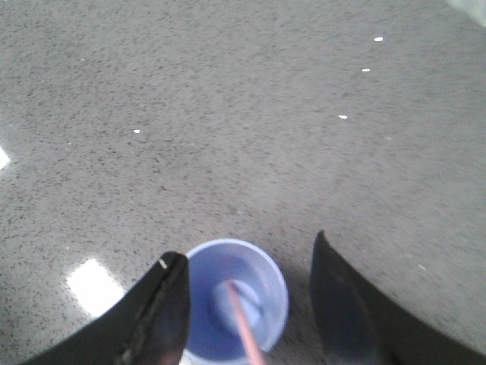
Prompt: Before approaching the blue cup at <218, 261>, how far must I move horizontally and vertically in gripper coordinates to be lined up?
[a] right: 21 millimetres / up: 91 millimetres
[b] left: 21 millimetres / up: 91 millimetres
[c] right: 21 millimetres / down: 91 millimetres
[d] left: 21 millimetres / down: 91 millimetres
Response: d

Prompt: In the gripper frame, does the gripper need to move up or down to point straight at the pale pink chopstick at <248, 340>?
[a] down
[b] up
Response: a

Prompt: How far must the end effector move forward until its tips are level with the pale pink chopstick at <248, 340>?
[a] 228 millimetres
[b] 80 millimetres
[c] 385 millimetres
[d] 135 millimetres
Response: b

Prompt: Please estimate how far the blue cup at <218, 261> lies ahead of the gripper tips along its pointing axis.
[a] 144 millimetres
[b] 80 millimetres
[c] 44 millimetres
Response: a

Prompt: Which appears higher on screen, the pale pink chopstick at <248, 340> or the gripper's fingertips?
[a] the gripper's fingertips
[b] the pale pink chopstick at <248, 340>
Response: a

